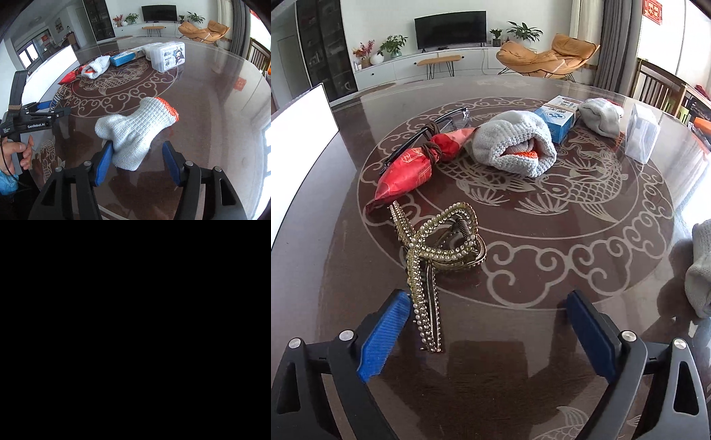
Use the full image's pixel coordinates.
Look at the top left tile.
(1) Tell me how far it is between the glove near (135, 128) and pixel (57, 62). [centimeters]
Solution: The estimated distance from pixel (57, 62) to the glove near (135, 128) is 48.9cm.
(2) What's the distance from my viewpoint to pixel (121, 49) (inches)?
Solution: Pixel (121, 49) has a depth from the camera of 14.1in.
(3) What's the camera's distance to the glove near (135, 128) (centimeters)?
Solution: From the viewpoint of this photo, the glove near (135, 128) is 10.9cm away.
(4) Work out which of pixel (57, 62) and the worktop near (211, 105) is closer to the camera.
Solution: In the depth comparison of pixel (57, 62) and the worktop near (211, 105), the closer one is the worktop near (211, 105).
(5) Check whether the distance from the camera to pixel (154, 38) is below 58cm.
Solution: Yes
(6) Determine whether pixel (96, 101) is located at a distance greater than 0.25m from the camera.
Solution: No
